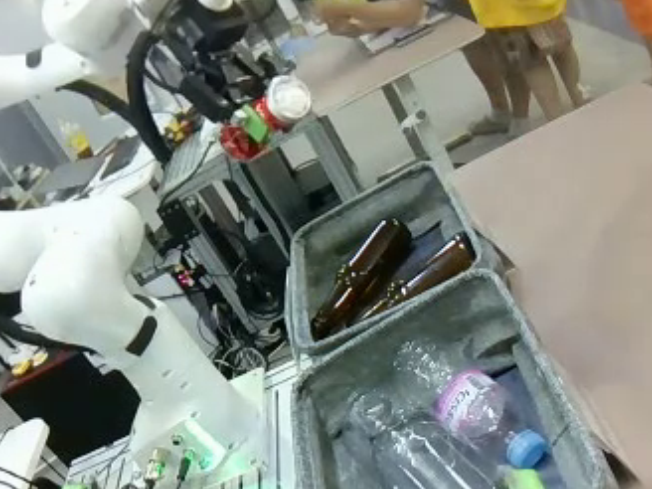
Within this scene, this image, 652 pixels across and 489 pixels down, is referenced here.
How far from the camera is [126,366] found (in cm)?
94.1

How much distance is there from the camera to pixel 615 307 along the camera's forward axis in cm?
66.8

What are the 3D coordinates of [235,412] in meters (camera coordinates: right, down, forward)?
(-0.129, 0.240, 1.009)

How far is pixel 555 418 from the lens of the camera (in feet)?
1.798

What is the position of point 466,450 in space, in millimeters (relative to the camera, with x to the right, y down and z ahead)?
(124, 178, 608)

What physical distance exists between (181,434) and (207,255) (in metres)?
1.455

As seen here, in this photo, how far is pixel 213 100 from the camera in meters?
0.767

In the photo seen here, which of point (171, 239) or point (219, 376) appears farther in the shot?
point (171, 239)

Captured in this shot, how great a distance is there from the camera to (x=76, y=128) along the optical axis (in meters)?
3.302

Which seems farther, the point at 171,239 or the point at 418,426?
the point at 171,239

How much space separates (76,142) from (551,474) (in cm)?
308.1

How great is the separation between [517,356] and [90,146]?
2942mm

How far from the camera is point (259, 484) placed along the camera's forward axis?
3.067 feet

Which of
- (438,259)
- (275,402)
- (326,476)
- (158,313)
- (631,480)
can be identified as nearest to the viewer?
(631,480)

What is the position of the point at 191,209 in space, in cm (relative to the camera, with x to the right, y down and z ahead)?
(-43.8, -11.7, 234.2)

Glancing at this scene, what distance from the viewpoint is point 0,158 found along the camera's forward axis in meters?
4.746

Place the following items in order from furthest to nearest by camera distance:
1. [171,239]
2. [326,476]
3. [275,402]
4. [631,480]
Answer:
[171,239] → [275,402] → [326,476] → [631,480]

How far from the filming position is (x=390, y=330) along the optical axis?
65.6cm

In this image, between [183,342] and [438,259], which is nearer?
[438,259]

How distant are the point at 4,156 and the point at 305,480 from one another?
4.856 metres

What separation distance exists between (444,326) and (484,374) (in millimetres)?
79

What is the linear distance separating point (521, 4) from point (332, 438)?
1.944 m

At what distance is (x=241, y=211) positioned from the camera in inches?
101.64
